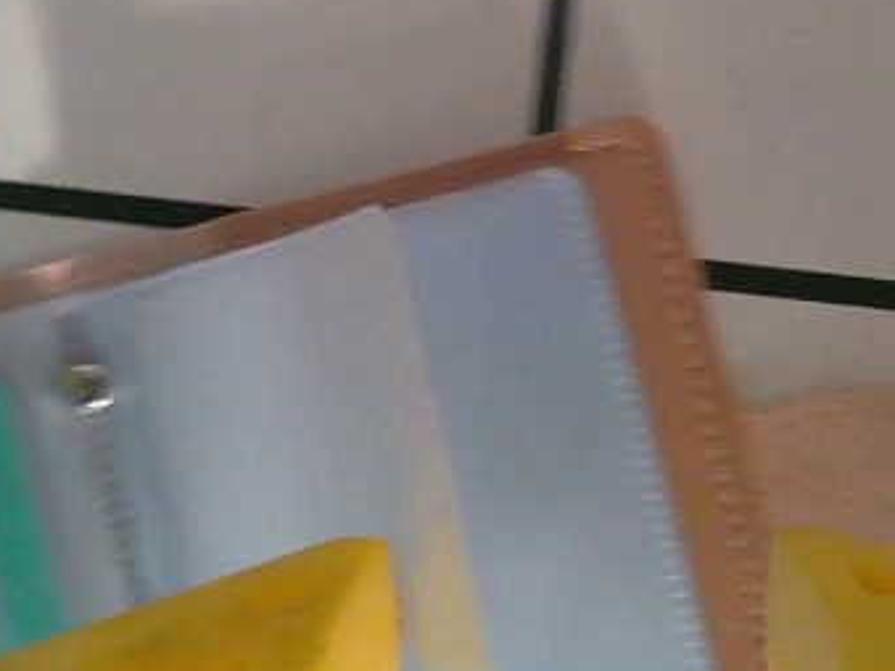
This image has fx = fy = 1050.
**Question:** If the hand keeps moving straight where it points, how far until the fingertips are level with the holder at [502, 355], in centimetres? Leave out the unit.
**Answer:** 4.6

